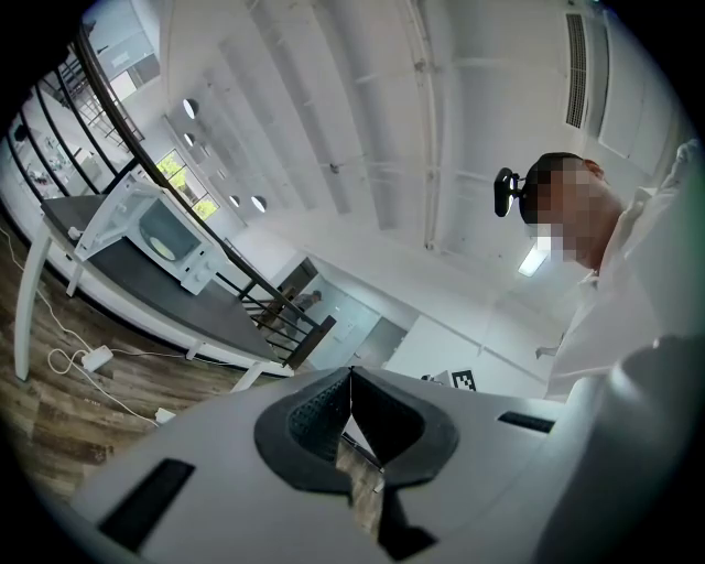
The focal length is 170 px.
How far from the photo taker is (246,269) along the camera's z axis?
1450mm

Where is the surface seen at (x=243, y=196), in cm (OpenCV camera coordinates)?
(-447.5, -373.9, 582.5)

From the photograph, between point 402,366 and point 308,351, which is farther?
point 308,351

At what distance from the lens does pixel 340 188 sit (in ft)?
12.239

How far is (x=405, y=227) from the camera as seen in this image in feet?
11.305

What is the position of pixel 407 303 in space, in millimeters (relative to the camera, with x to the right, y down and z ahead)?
(967, 306, 2824)

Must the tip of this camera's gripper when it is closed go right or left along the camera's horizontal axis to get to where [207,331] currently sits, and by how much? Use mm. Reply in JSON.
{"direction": "left", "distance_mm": 580}

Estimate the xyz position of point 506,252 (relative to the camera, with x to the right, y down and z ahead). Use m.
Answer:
(2.448, -0.526, 2.075)

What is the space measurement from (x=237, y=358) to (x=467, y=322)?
10.607 ft

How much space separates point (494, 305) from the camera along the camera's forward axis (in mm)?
2256

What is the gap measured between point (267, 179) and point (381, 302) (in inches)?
216.44

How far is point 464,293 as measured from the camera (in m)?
2.548

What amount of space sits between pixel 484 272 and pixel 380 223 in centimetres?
236.1

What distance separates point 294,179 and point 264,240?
247.0cm

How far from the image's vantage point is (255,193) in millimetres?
5804

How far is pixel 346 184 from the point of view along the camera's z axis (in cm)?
351.0

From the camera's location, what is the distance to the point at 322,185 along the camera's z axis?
3.891 meters

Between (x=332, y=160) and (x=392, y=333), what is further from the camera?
(x=392, y=333)

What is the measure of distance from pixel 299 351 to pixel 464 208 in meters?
3.506

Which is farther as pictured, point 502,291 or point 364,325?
point 364,325

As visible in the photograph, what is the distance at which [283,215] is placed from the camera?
5784 mm

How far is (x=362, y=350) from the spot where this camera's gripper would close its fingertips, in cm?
472.8

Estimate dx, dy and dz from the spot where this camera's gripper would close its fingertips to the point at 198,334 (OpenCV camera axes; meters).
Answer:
(-0.597, 0.134, 0.394)

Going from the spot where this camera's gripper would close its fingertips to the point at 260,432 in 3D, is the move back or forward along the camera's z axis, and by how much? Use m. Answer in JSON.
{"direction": "back", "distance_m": 0.064}

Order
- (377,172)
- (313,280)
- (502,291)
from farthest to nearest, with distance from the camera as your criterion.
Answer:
(313,280) → (377,172) → (502,291)

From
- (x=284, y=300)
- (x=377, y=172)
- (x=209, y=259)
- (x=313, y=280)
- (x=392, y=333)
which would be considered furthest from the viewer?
(x=313, y=280)

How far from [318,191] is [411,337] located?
4.182 meters
